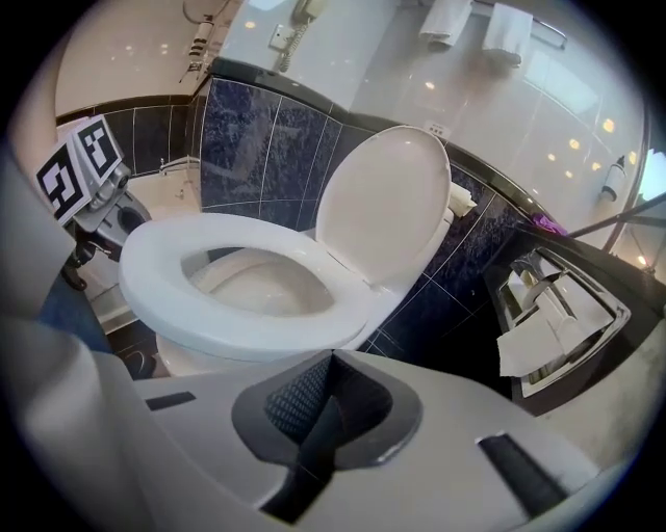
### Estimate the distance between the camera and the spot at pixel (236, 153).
Roughly 39.5 cm.

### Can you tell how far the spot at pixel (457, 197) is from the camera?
Looks like 36.7 cm.

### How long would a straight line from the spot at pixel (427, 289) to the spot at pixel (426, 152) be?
approx 51.2 cm

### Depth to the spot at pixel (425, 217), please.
Approximately 34.6 cm.

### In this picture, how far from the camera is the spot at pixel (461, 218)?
Roughly 44.9 cm from the viewpoint.

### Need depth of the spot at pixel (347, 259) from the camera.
That's 47.9 cm.

